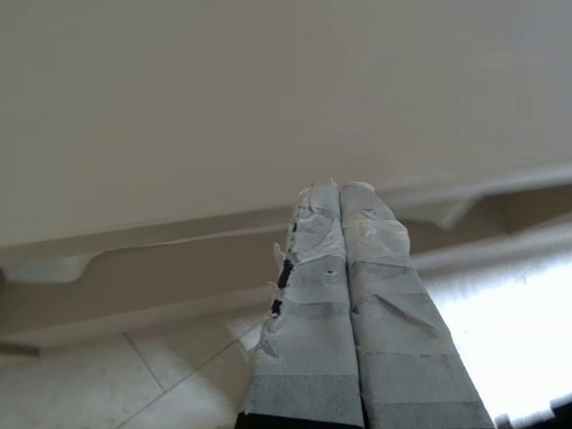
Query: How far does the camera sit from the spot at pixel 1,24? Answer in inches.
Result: The depth is 8.1in.
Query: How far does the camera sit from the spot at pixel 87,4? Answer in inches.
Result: The depth is 8.6in.
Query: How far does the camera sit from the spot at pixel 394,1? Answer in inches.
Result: The depth is 10.6in.
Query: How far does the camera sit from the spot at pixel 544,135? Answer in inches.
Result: The depth is 10.7in.
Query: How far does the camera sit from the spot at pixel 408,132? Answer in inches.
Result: The depth is 9.8in.
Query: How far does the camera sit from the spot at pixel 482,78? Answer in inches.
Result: The depth is 10.7in.
